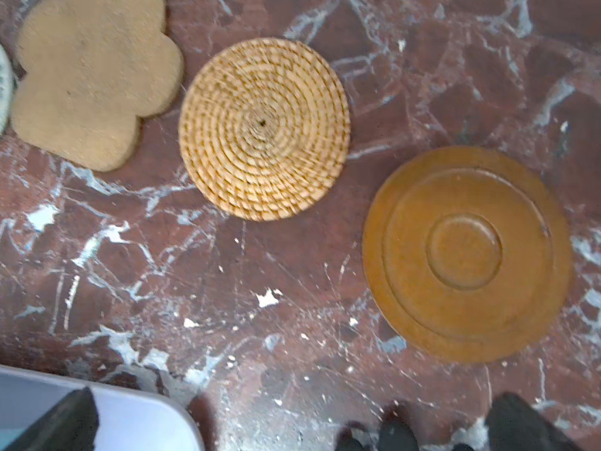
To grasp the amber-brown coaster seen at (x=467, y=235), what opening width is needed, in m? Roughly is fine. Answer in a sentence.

Side to side, the width of the amber-brown coaster seen at (x=467, y=235) is about 0.11 metres.

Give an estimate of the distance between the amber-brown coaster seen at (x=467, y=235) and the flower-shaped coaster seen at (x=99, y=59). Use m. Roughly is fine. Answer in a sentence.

From the amber-brown coaster seen at (x=467, y=235) to the flower-shaped coaster seen at (x=99, y=59) it is 0.25 metres.

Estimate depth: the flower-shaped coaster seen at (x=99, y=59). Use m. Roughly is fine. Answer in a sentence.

From the viewpoint of this photo, the flower-shaped coaster seen at (x=99, y=59) is 0.26 metres away.

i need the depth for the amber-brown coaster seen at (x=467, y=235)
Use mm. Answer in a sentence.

The depth of the amber-brown coaster seen at (x=467, y=235) is 220 millimetres.

